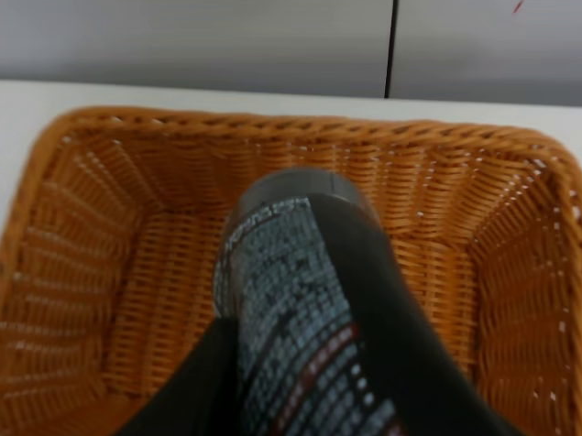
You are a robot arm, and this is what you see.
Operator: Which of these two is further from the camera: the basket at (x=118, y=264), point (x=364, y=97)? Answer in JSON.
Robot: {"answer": "point (x=364, y=97)"}
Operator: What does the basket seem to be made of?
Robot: Wicker or wicker-like plastic
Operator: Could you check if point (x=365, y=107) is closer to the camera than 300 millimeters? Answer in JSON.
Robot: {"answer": false}
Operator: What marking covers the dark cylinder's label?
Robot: Text
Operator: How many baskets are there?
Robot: There is one basket.
